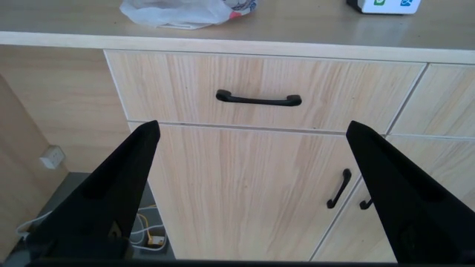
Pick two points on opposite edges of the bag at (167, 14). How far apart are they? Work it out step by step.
True size ≈ 16.8 cm
Edge pixels: (125, 14), (243, 14)
Size in the image = 243 - 125 = 118 px
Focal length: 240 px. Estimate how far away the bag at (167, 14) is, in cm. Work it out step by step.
Distance = focal length × true size / size in the image = 240 × 16.8 / 118 = 34.2 cm
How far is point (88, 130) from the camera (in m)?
1.075
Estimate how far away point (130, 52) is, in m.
0.336
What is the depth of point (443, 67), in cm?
32.7
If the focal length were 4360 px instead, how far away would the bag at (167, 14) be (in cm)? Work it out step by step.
Distance = focal length × true size / size in the image = 4360 × 16.8 / 118 = 620.7 cm
